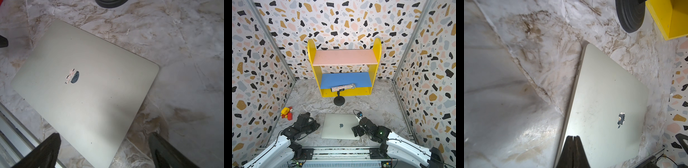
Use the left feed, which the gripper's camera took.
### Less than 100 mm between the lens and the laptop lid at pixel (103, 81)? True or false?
false

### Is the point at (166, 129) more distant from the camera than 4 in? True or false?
true

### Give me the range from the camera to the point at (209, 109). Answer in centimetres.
17.7 cm

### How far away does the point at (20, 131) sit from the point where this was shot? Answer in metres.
0.209 m

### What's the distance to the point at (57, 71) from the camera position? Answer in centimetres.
22.5 cm

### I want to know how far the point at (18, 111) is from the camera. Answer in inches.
8.7 in

